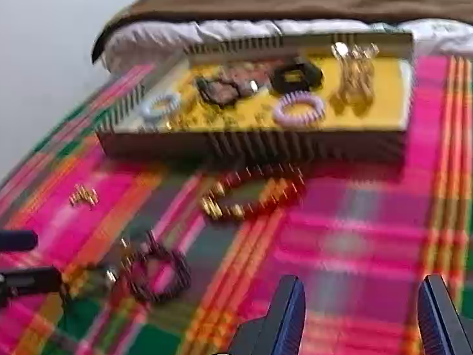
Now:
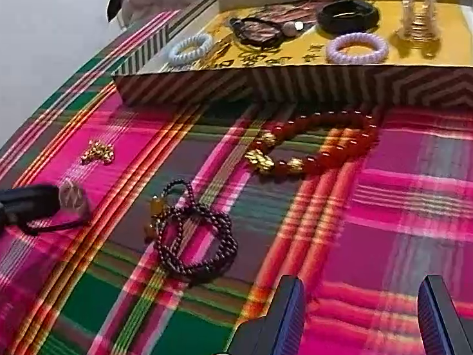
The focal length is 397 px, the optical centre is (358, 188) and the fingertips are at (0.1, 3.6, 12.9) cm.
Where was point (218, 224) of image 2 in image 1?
[176, 261]
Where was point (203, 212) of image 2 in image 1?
[163, 251]
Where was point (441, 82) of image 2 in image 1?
[361, 140]
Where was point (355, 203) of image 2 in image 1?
[282, 244]
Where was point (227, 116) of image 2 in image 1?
[188, 169]
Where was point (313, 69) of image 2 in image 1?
[256, 132]
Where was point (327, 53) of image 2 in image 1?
[273, 112]
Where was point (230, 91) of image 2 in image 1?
[191, 149]
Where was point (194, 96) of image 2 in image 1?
[162, 152]
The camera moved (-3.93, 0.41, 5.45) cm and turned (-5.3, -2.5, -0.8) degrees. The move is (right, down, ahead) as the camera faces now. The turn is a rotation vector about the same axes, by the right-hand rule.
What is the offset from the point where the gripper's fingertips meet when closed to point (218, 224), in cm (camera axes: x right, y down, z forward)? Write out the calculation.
Match in image 1: (176, 261)
Lens distortion: too large to triangulate
Estimated depth ≈ 21.2 cm
Right of the camera ≈ -7.8 cm
Down from the camera ≈ 2.0 cm
Offset = (right, down, depth) - fingertips = (-7.8, 2.0, 21.2) - (0.1, 3.6, 12.9) = (-7.9, -1.6, 8.3) cm
Between the fingers? no
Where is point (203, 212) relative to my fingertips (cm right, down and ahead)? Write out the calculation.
Match in image 1: (163, 251)
Lens distortion: too large to triangulate
Estimated depth ≈ 22.0 cm
Right of the camera ≈ -9.1 cm
Down from the camera ≈ 1.4 cm
Offset = (right, down, depth) - fingertips = (-9.1, 1.4, 22.0) - (0.1, 3.6, 12.9) = (-9.2, -2.2, 9.1) cm
Between the fingers? no
